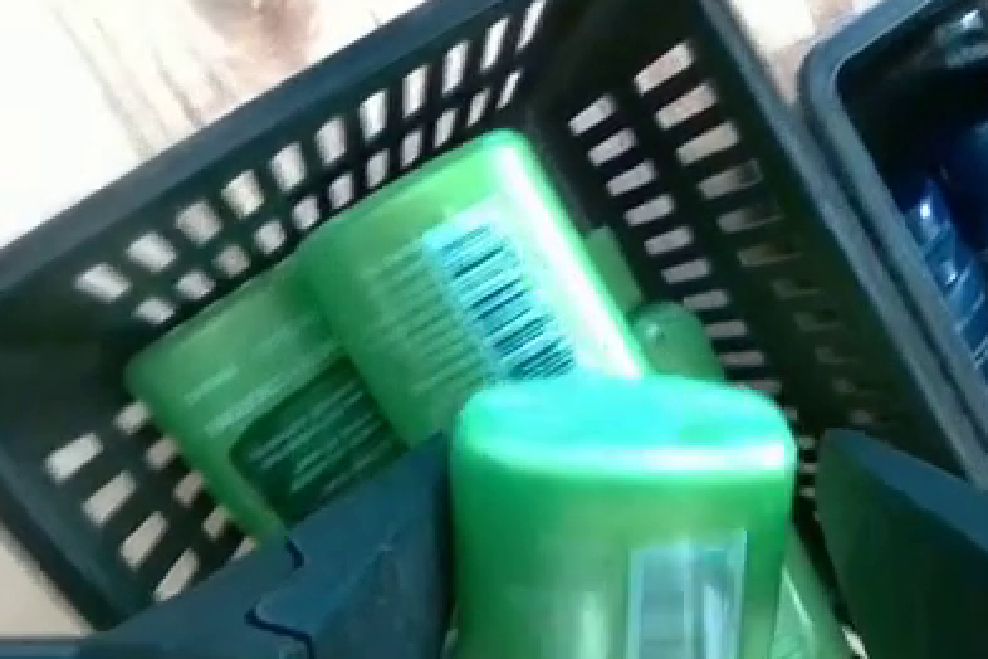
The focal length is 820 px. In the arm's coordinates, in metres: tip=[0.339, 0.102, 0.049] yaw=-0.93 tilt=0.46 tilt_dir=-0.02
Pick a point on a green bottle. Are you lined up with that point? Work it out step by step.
Green bottle: at (622, 474)
Going straight down, the gripper lands at: (658, 456)
Error right in the image ≈ -0.015 m
Error up in the image ≈ 0.004 m
Image right, in the arm's axes = (cos(yaw), sin(yaw)) = (cos(-0.93), sin(-0.93)) = (0.598, -0.802)
Image up, in the arm's axes = (-sin(yaw), cos(yaw)) = (0.802, 0.598)
Move = error right × image right + error up × image up = -0.015 × (0.598, -0.802) + 0.004 × (0.802, 0.598) = (-0.006, 0.014) m
Goal = tip + move = (0.339, 0.102) + (-0.006, 0.014) = (0.333, 0.116) m
Length of the move = √((-0.006)² + 0.014²) = 0.015 m
Lined up (within 0.02 m)? 0.015 < 0.02, so yes
